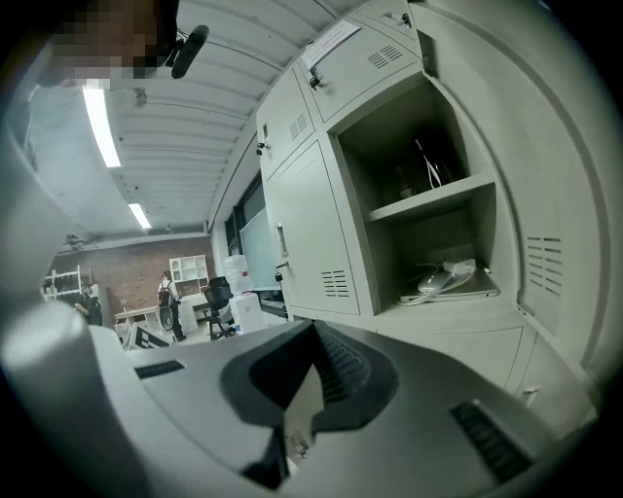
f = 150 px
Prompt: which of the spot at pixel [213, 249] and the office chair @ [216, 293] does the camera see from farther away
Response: The spot at pixel [213, 249] is further away.

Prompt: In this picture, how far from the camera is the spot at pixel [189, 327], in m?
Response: Approximately 2.879 m.

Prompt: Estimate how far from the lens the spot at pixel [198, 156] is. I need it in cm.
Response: The spot at pixel [198, 156] sits about 165.7 cm away.

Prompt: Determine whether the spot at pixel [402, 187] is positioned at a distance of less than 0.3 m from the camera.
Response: No.

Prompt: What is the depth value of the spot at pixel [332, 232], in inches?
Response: Roughly 12.5 in from the viewpoint.

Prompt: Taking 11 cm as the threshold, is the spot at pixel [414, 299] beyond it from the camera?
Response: Yes.

